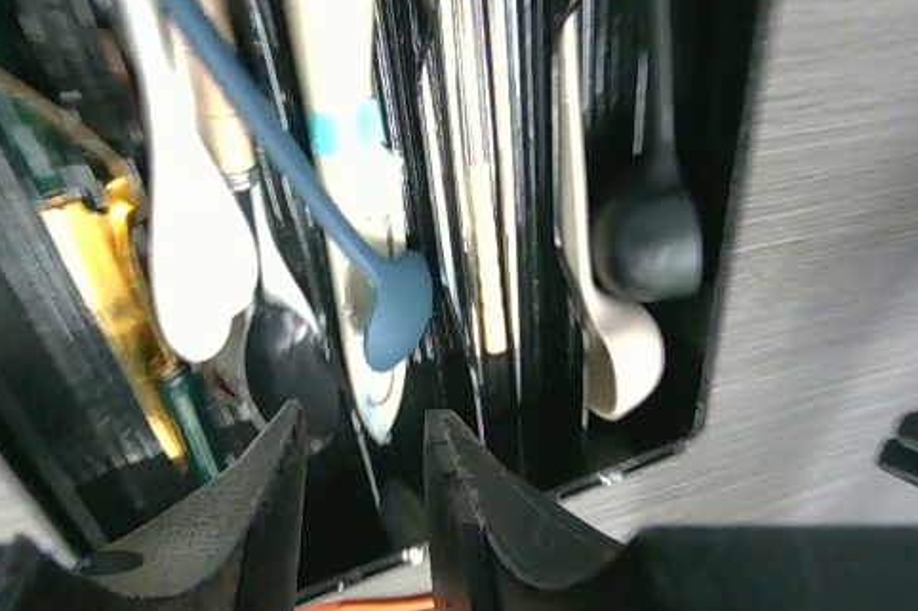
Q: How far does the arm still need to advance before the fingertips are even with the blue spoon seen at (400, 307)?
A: 70 mm
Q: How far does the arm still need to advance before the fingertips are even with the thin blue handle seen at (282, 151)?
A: 72 mm
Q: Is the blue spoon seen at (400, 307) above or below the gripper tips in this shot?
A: Above
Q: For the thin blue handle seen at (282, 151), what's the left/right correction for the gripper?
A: 23 mm left
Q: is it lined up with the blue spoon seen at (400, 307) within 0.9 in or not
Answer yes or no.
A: No
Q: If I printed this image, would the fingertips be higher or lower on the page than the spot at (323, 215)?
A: Lower
